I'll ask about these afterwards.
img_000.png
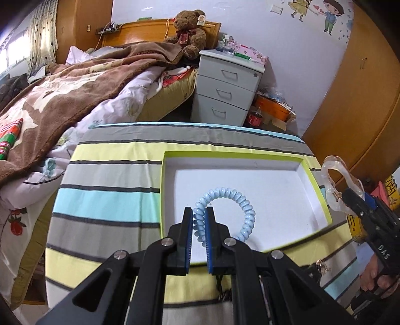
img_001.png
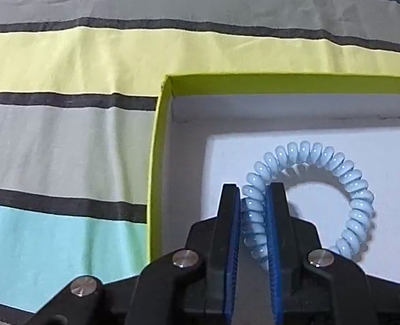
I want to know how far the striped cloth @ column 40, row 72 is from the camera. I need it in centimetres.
I'd estimate 15.9 cm.
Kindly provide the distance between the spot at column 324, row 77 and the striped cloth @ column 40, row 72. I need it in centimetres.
About 14.2 cm, straight-line.
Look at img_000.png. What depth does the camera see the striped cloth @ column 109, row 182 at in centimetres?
Looks like 20.3 cm.
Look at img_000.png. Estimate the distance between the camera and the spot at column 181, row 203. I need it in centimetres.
20.3 cm.
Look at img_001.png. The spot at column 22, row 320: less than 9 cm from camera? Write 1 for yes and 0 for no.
0
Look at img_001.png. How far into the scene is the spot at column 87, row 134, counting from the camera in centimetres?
Looks like 14.5 cm.
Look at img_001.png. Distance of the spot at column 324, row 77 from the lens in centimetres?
12.3 cm, roughly.
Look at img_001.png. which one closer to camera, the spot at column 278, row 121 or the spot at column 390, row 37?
The spot at column 278, row 121 is closer to the camera.
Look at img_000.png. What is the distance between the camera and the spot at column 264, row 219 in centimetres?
Looks like 20.7 cm.
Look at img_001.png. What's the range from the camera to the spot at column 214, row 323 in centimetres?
I'd say 7.3 cm.
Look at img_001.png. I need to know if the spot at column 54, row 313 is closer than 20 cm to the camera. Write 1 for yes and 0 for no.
1
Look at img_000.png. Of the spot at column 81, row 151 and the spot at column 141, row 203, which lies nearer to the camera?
It's the spot at column 141, row 203.
